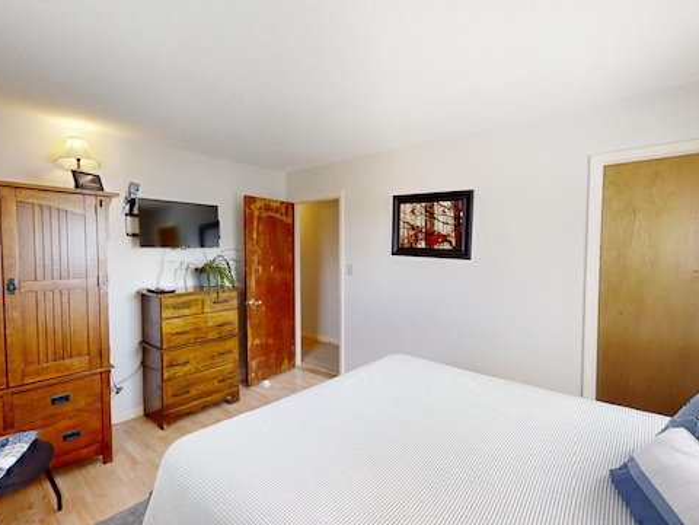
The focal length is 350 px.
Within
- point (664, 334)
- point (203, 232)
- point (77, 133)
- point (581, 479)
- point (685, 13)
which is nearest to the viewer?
point (581, 479)

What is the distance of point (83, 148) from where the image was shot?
2.41m

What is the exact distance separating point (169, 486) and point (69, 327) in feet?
5.07

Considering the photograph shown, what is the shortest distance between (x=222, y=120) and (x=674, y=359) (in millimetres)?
3243

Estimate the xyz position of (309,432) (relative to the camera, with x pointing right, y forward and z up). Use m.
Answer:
(-0.15, 1.32, -0.65)

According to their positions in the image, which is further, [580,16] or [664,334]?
[664,334]

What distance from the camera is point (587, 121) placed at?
87.3 inches

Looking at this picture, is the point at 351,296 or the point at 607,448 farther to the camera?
the point at 351,296

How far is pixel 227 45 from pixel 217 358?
242 centimetres

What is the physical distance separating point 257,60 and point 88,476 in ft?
8.64

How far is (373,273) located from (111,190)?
2.33 metres

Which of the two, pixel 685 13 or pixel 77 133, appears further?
pixel 77 133

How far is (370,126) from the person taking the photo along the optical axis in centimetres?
258

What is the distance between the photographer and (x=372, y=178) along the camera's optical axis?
11.0 ft

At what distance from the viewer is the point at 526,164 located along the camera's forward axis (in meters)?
2.46

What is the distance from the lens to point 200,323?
9.56 ft

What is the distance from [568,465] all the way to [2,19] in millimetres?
2644

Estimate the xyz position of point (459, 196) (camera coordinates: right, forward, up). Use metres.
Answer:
(0.88, 2.78, 0.54)

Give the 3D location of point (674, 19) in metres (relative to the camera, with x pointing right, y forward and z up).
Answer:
(1.29, 1.35, 0.96)

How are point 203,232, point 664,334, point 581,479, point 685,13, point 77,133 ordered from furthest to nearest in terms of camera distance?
point 203,232, point 77,133, point 664,334, point 685,13, point 581,479

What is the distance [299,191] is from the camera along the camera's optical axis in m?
4.00

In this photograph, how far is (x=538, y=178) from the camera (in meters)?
2.41

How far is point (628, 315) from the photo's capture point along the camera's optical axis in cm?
215
